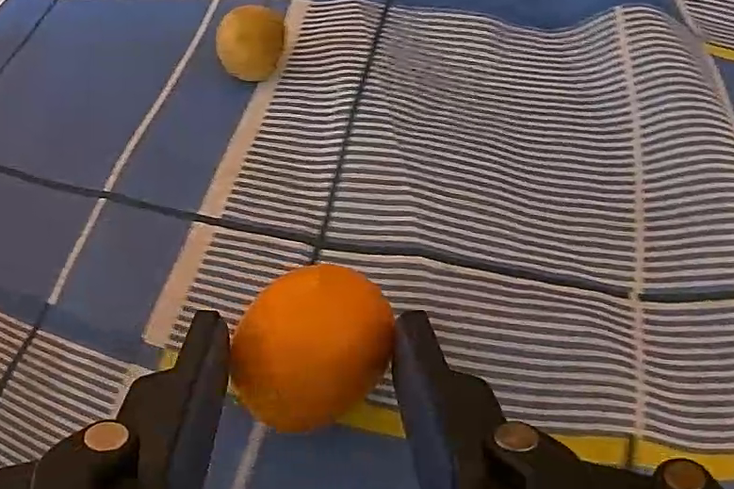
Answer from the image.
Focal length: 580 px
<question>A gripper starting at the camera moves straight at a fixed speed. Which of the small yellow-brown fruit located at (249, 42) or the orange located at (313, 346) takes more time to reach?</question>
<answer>The small yellow-brown fruit</answer>
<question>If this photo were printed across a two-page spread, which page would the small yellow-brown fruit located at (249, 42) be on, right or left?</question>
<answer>Left</answer>
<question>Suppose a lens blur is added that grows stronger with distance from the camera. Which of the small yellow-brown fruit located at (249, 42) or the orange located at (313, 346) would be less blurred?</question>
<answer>The orange</answer>
